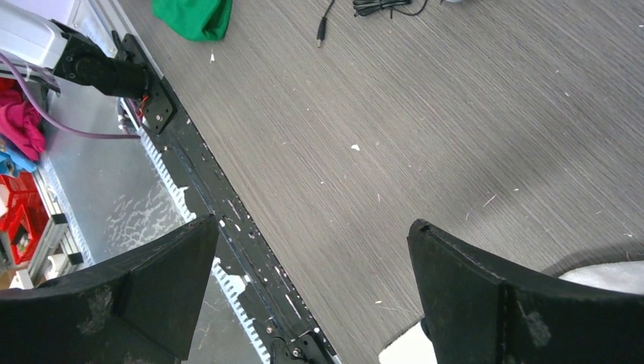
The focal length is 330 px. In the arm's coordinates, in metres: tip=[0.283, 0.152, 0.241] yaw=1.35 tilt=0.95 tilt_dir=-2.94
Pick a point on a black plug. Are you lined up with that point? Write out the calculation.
Black plug: pixel (323, 22)
Spot straight below the gripper: (422, 195)
Error right in the image ≈ -0.118 m
Error up in the image ≈ 0.206 m
Image right, in the arm's axes = (cos(yaw), sin(yaw)) = (cos(1.35), sin(1.35)) = (0.219, 0.976)
Image up, in the arm's axes = (-sin(yaw), cos(yaw)) = (-0.976, 0.219)
Move = error right × image right + error up × image up = -0.118 × (0.219, 0.976) + 0.206 × (-0.976, 0.219) = (-0.227, -0.070) m
Target = tip + move = (0.283, 0.152) + (-0.227, -0.070) = (0.056, 0.082) m
Distance to move = √((-0.227)² + (-0.070)²) = 0.238 m
Lined up (within 0.02 m)? 0.238 ≥ 0.02, so no
